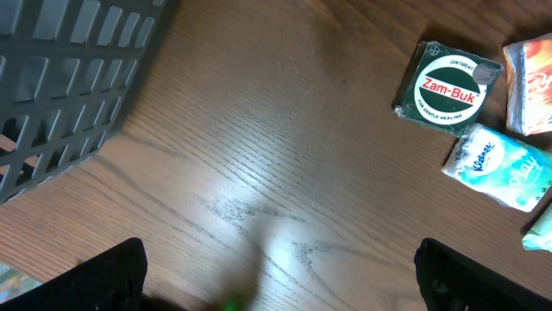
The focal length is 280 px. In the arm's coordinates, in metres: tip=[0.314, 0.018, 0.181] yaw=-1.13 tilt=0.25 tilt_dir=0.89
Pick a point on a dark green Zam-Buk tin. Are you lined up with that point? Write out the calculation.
Dark green Zam-Buk tin: at (451, 77)
Where the gripper would land: (297, 145)
Gap right in the image ≈ 0.124 m
Gap up in the image ≈ 0.066 m
Image right, in the arm's axes = (cos(yaw), sin(yaw)) = (cos(-1.13), sin(-1.13)) = (0.427, -0.904)
Image up, in the arm's axes = (-sin(yaw), cos(yaw)) = (0.904, 0.427)
Move = gap right × image right + gap up × image up = 0.124 × (0.427, -0.904) + 0.066 × (0.904, 0.427) = (0.113, -0.084) m
New position = tip + move = (0.314, 0.018) + (0.113, -0.084) = (0.427, -0.066) m
Distance to move = √(0.113² + (-0.084)²) = 0.141 m
Lined up (within 0.02 m)? 0.141 ≥ 0.02, so no
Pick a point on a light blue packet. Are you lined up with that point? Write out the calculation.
Light blue packet: at (498, 165)
Where the gripper would land: (297, 145)
Gap right in the image ≈ 0.171 m
Gap up in the image ≈ -0.005 m
Image right, in the arm's axes = (cos(yaw), sin(yaw)) = (cos(-1.13), sin(-1.13)) = (0.427, -0.904)
Image up, in the arm's axes = (-sin(yaw), cos(yaw)) = (0.904, 0.427)
Move = gap right × image right + gap up × image up = 0.171 × (0.427, -0.904) + (-0.005) × (0.904, 0.427) = (0.068, -0.157) m
New position = tip + move = (0.314, 0.018) + (0.068, -0.157) = (0.382, -0.139) m
Distance to move = √(0.068² + (-0.157)²) = 0.171 m
Lined up (within 0.02 m)? 0.171 ≥ 0.02, so no
